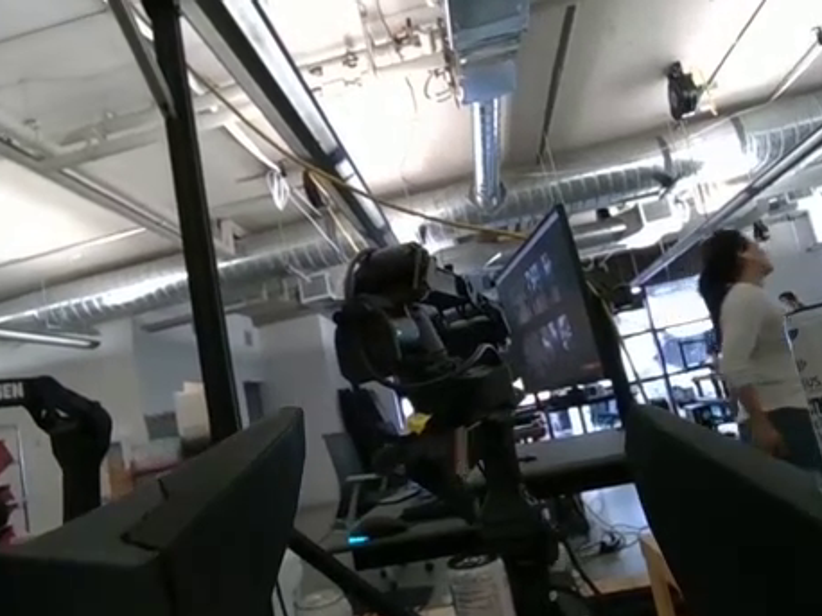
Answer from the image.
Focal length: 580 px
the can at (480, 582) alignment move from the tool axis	right by 44 mm, then down by 332 mm
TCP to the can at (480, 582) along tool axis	300 mm
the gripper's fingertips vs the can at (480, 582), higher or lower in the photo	higher
